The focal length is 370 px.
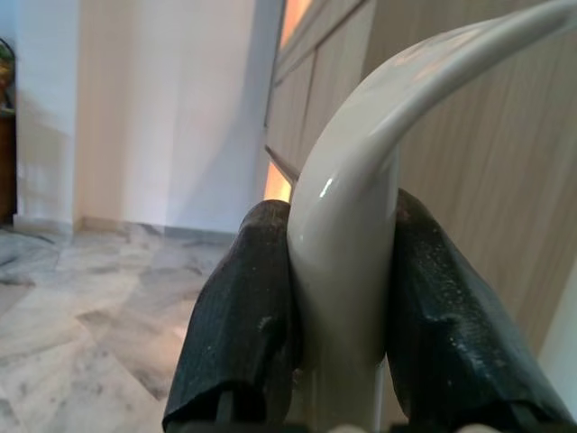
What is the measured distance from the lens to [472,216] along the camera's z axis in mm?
558

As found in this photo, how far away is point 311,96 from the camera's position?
32.77 inches

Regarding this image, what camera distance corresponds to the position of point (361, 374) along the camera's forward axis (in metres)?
0.074

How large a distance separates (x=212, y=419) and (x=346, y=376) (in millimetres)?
28

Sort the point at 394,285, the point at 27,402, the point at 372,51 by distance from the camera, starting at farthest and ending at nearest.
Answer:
the point at 27,402 → the point at 372,51 → the point at 394,285

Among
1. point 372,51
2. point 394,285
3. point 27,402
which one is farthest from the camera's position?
point 27,402

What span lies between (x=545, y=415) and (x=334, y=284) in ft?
0.160

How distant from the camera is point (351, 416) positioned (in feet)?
0.255

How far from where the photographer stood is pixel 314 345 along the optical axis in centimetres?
6.9

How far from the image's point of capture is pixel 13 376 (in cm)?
104.7

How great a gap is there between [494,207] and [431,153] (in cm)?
13.9

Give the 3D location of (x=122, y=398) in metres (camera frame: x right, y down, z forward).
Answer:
(-0.477, 0.542, 1.032)

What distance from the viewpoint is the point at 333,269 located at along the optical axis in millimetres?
64

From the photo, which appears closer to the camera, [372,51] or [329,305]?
[329,305]

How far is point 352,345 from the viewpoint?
6.9cm

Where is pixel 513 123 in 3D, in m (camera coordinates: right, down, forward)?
(0.328, -0.125, 0.534)

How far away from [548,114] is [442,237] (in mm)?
609

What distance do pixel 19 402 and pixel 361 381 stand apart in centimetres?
124.7

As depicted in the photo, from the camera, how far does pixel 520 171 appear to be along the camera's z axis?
0.551m

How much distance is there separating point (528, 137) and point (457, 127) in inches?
4.62

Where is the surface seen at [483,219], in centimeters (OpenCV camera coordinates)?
(30.0, 1.7, 56.1)

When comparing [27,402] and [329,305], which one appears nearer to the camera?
[329,305]

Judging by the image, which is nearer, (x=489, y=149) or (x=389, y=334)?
(x=389, y=334)
